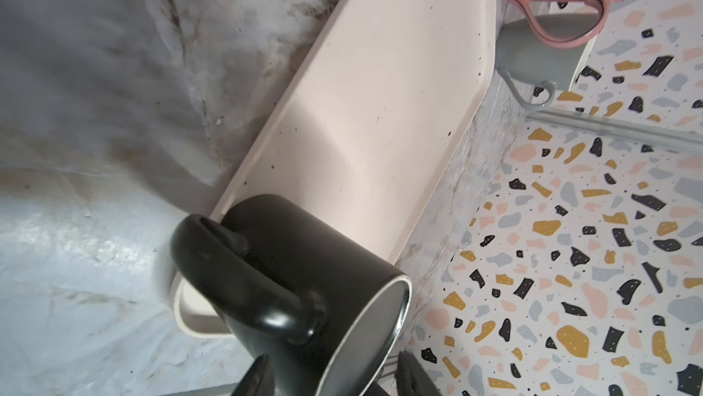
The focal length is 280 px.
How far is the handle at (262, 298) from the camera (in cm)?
10.1
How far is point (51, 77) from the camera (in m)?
0.095
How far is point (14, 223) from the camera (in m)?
0.101
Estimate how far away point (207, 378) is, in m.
0.207
